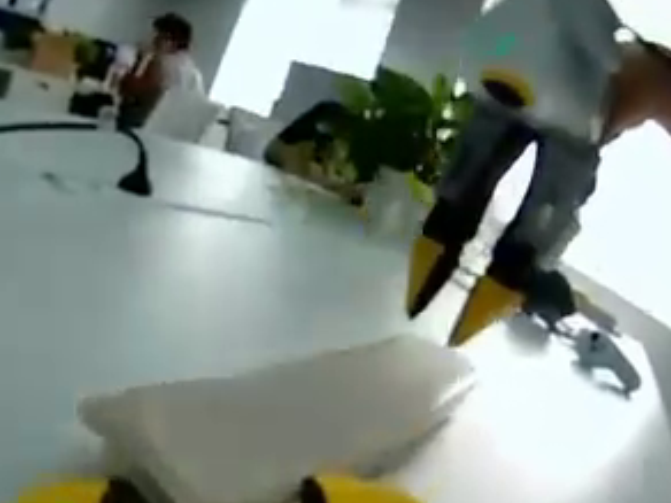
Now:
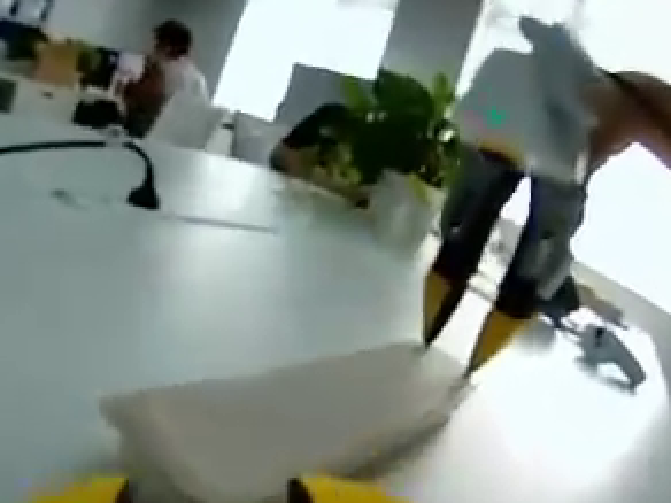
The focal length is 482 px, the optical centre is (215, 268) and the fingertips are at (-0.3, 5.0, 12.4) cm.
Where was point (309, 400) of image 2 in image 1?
[304, 397]
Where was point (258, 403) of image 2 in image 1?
[250, 400]
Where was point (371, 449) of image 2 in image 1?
[375, 449]
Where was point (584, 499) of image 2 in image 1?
out of view
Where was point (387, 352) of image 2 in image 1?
[384, 348]
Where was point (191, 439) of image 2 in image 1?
[178, 443]
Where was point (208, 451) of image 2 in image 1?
[197, 455]
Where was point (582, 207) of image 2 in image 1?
[593, 175]
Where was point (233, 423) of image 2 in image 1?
[222, 423]
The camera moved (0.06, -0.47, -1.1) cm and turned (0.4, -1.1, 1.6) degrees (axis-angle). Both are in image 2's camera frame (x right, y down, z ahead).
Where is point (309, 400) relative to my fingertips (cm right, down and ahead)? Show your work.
Same point in image 1: (304, 397)
Lens distortion: small
Corrected for the turn = (304, 397) rotated by (-0.4, 1.1, -1.6) degrees = (317, 398)
Disparity in x = 317 - 309 = 8 px, too small to triangulate
Estimated depth: about 18.0 cm
Right of the camera: about 3.6 cm
Down from the camera: about 5.1 cm
From the fingertips = (right, down, depth) - fingertips = (3.6, 5.1, 18.0) - (-0.3, 5.0, 12.4) = (3.9, 0.1, 5.6) cm
Would the fingertips close on that exact spot? no
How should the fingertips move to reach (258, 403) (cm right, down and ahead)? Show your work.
Same point in image 1: (250, 400)
Lens distortion: small
Corrected for the turn = (250, 400) rotated by (-0.4, 1.1, -1.6) degrees = (263, 403)
Disparity in x = 263 - 258 = 5 px, too small to triangulate
Estimated depth: about 16.4 cm
Right of the camera = (x - centre x) * depth / focal length = (258 - 215) * 16.4 / 482 = 1.5 cm
Down from the camera = (y - centre y) * depth / focal length = (403 - 268) * 16.4 / 482 = 4.6 cm
From the fingertips = (right, down, depth) - fingertips = (1.5, 4.6, 16.4) - (-0.3, 5.0, 12.4) = (1.8, -0.4, 4.0) cm
Would the fingertips close on that exact spot? no
